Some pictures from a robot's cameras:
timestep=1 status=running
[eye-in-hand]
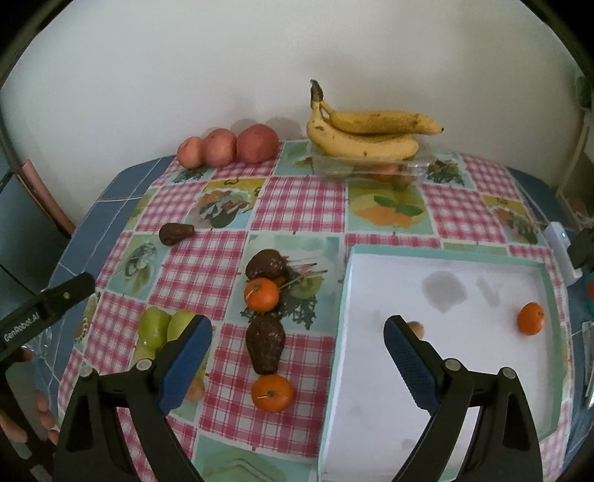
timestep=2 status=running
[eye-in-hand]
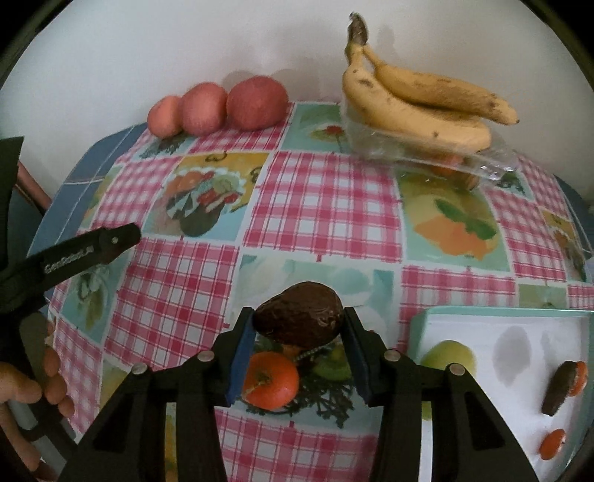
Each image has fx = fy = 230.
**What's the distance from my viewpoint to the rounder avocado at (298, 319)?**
around 9.6 cm

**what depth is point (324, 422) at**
around 11.8 cm

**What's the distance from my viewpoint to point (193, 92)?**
around 22.1 cm

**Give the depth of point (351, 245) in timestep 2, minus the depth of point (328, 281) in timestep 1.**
-7.9 cm

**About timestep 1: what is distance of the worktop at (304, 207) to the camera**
around 30.4 cm

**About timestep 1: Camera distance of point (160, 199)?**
around 38.1 cm

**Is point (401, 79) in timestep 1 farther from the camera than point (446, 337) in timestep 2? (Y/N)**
Y

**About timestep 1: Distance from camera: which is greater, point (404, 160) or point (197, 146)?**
point (197, 146)

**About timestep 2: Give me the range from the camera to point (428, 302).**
around 14.2 cm

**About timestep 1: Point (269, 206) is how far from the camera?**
around 31.8 cm

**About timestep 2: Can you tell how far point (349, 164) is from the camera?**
around 21.0 cm

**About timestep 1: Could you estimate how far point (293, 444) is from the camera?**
around 15.4 cm

